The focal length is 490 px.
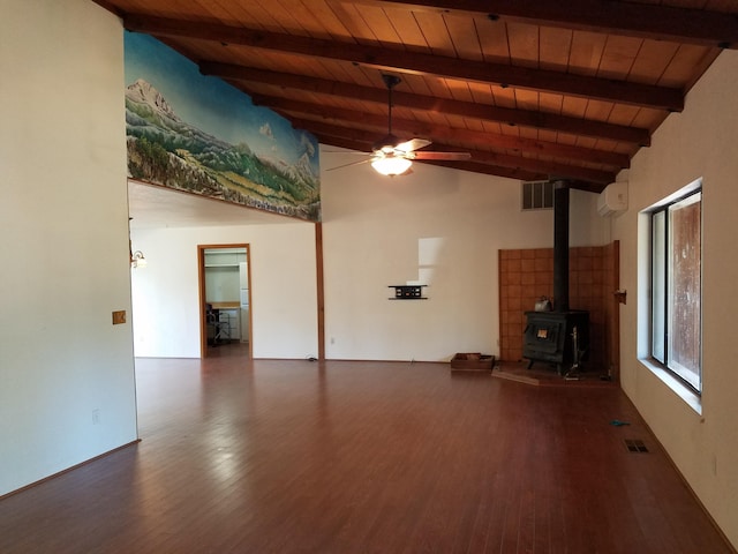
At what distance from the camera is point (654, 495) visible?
3.09 meters

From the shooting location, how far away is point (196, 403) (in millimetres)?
5598

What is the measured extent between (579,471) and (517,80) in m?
2.79

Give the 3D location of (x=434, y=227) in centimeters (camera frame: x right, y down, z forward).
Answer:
(104, -78, 775)

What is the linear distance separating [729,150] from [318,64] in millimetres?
3371

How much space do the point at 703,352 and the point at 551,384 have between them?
338cm

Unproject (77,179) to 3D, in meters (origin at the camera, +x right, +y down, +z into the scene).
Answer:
(-2.22, -0.74, 3.71)

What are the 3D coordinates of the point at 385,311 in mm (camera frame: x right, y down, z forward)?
(274, 558, 7988)

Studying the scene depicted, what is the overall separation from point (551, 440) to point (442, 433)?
921mm

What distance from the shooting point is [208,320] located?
10531 mm

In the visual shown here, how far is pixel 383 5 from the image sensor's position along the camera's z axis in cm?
277

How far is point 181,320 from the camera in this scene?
342 inches

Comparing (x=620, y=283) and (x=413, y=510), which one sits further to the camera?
(x=620, y=283)

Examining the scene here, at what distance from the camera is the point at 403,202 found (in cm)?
787

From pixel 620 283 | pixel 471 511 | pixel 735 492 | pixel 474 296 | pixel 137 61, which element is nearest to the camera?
pixel 735 492

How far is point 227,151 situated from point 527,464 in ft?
14.5

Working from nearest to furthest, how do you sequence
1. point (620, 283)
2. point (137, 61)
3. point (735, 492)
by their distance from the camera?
point (735, 492)
point (137, 61)
point (620, 283)

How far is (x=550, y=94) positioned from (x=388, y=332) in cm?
505

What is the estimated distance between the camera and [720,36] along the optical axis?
85.9 inches

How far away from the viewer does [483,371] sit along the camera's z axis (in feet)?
23.0

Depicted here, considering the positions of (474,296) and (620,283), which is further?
(474,296)

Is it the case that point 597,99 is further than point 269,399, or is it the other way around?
point 269,399

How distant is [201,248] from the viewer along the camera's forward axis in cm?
864
